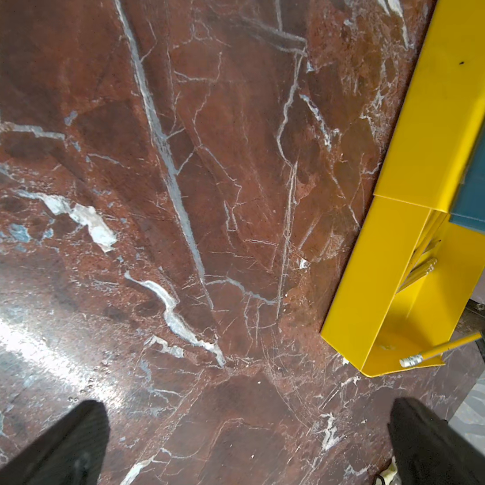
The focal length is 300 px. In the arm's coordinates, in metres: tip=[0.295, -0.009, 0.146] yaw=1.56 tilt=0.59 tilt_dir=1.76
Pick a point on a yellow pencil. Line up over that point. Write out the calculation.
Yellow pencil: at (424, 356)
Where the gripper would land: (136, 263)
Offset right in the picture ≈ 0.265 m
Offset up in the picture ≈ -0.138 m
Picture right, in the arm's axes = (cos(yaw), sin(yaw)) = (cos(1.56), sin(1.56)) = (0.011, 1.000)
Picture up, in the arm's axes = (-sin(yaw), cos(yaw)) = (-1.000, 0.011)
Move = offset right × picture right + offset up × picture up = 0.265 × (0.011, 1.000) + (-0.138) × (-1.000, 0.011) = (0.141, 0.263) m
Goal = tip + move = (0.295, -0.009) + (0.141, 0.263) = (0.436, 0.254) m
Length of the move = √(0.141² + 0.263²) = 0.298 m
Already lined up (within 0.02 m)? 0.298 ≥ 0.02, so no
